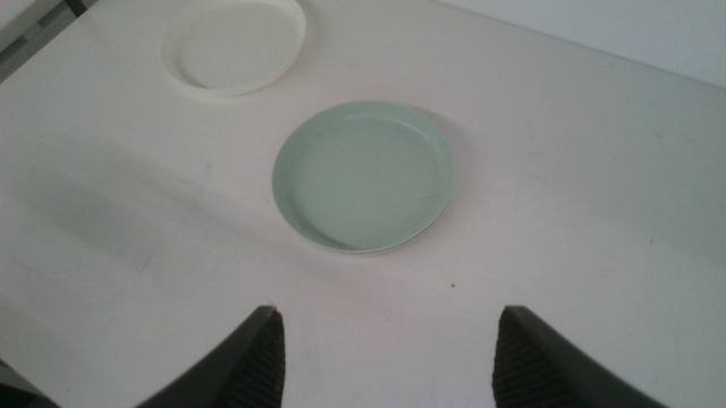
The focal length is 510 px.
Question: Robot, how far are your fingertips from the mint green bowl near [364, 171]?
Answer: 42.0 centimeters

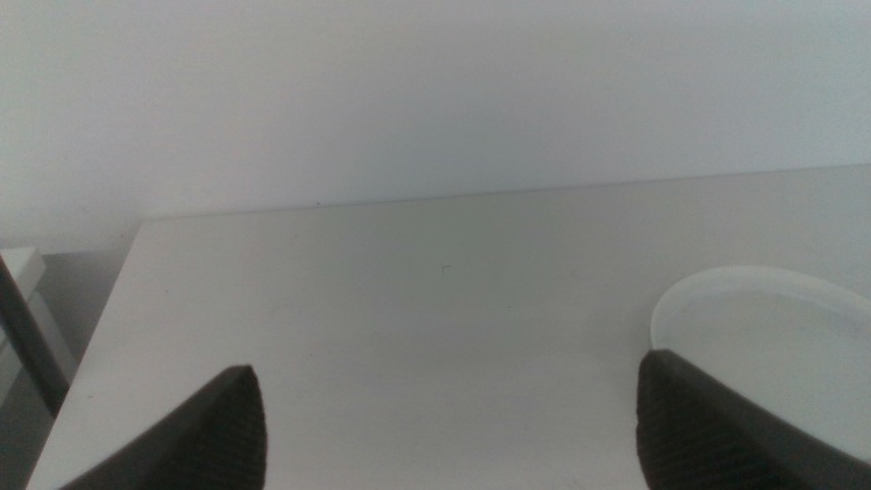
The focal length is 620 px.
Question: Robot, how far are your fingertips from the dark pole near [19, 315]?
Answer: 39.4 centimeters

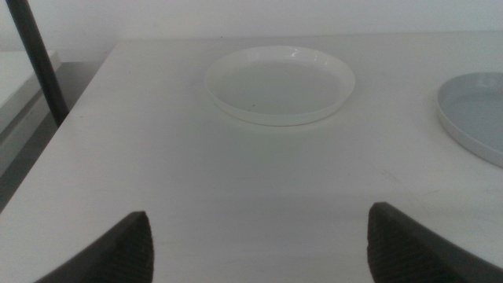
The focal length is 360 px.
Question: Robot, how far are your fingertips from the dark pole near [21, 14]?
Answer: 35.7 centimeters

